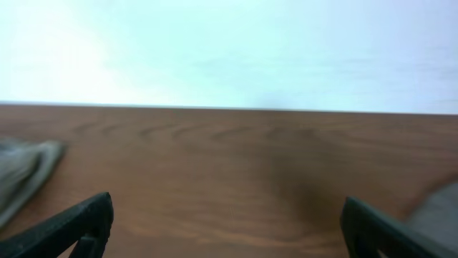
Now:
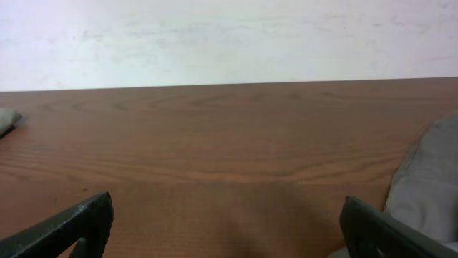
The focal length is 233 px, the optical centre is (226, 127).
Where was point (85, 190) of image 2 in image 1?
[134, 243]
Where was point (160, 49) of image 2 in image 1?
[180, 79]
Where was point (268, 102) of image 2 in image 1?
[283, 142]
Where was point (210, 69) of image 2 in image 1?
[228, 97]
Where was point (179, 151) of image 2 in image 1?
[205, 204]
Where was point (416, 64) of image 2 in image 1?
[435, 102]
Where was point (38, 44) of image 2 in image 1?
[61, 69]
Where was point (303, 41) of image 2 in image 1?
[324, 78]
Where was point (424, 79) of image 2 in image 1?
[440, 116]
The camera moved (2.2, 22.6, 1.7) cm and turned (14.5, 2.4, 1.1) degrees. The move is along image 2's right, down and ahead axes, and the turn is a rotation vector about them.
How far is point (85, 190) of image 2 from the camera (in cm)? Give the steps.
In image 1: (134, 243)
Lens distortion: small
Without the rotation = (134, 243) rotated by (-14.5, -2.4, -1.1) degrees = (107, 335)
Disparity in y = 335 − 190 = 145 px
Pixels from centre = 335 − 127 = 208 px
Depth = (focal length × move down − pixels from centre × move ahead) ÷ disparity = (233 × 22.6 − 208 × 1.7) ÷ 145 = (5265.8 − 353.6) ÷ 145 = 4912.2 ÷ 145 = 33.9 cm
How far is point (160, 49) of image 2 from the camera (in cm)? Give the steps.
In image 1: (180, 79)
Lens distortion: small
Without the rotation = (180, 79) rotated by (-14.5, -2.4, -1.1) degrees = (170, 139)
Disparity in y = 139 − 49 = 90 px
Pixels from centre = 139 − 127 = 12 px
Depth = (focal length × move down − pixels from centre × move ahead) ÷ disparity = (233 × 22.6 − 12 × 1.7) ÷ 90 = (5265.8 − 20.4) ÷ 90 = 5245.4 ÷ 90 = 58.3 cm
